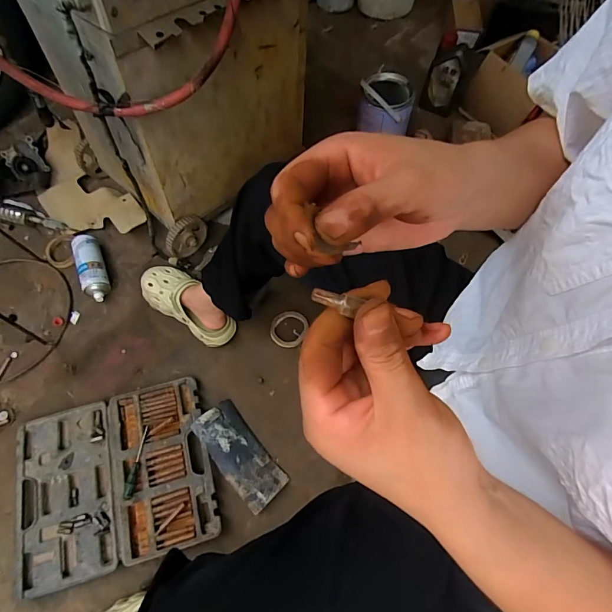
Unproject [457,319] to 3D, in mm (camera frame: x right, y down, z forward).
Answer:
(171, 15, 441)

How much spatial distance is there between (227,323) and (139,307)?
254 mm

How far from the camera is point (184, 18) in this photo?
644mm

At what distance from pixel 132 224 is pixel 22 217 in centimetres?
32.9

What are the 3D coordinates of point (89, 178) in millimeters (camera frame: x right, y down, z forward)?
(-637, -374, 1148)

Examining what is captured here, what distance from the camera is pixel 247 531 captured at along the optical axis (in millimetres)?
790

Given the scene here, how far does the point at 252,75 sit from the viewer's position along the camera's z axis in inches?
34.09

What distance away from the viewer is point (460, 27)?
1434 mm

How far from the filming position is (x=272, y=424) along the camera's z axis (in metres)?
0.884

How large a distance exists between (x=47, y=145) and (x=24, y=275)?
424 millimetres

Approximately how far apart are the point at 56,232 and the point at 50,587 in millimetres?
832

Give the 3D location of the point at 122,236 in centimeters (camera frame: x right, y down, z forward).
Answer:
(-50.2, -18.9, 106.5)

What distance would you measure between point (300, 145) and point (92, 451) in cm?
95.8

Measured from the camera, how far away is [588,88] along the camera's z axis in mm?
254

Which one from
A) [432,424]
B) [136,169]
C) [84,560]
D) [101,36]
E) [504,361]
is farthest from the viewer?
[136,169]

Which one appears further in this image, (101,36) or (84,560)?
(84,560)

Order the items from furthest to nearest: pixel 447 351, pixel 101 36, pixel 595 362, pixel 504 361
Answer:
1. pixel 101 36
2. pixel 447 351
3. pixel 504 361
4. pixel 595 362

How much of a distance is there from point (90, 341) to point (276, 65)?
78.8 centimetres

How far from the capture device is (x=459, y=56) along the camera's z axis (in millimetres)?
1153

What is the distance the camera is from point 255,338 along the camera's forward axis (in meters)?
0.953

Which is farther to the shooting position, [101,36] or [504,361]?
[101,36]

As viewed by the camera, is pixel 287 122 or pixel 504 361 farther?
pixel 287 122

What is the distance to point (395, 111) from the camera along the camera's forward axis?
1087mm
